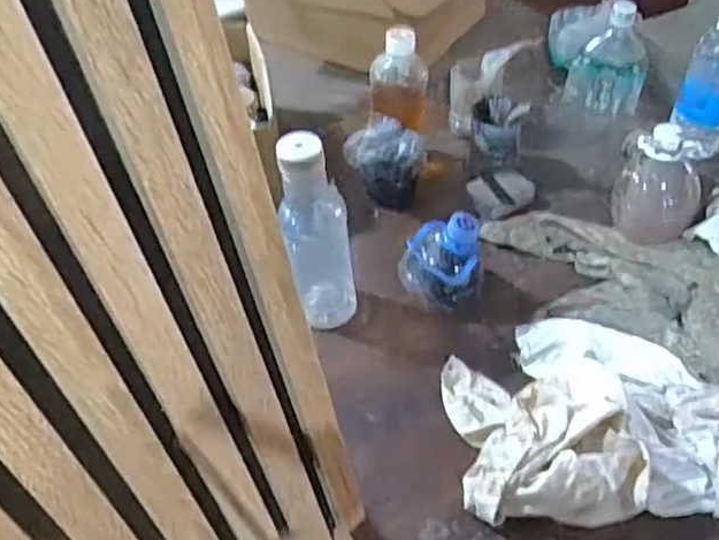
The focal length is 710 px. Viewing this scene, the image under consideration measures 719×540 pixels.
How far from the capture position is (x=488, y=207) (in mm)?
808

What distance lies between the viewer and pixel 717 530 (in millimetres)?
557

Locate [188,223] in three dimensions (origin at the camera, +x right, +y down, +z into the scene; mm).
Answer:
(-70, -19, 296)

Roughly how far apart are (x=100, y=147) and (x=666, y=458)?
516 mm

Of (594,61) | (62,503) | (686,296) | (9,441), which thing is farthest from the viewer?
(594,61)

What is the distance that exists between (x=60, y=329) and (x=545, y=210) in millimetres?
663

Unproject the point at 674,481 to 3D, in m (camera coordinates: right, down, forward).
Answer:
(0.264, 0.177, 0.574)

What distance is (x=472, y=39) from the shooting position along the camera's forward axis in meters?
1.115

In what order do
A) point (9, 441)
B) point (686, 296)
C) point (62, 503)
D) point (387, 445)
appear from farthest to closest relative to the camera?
point (686, 296), point (387, 445), point (62, 503), point (9, 441)

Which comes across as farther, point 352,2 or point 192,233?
point 352,2

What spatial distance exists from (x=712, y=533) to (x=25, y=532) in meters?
0.508

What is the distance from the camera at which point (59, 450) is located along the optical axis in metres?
0.297

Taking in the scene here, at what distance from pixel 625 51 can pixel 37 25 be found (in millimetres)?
825

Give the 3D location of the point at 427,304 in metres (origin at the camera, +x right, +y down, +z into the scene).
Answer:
(0.072, 0.036, 0.735)

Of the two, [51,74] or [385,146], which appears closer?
[51,74]

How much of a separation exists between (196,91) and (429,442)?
43.5cm

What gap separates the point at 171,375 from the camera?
32.3cm

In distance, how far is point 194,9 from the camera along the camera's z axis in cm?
26.1

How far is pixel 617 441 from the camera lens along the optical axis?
1.879 feet

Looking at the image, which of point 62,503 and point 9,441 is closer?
point 9,441

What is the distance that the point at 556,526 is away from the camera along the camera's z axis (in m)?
0.570

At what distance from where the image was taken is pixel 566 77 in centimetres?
95.5

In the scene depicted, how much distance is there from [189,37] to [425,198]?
66.7 cm
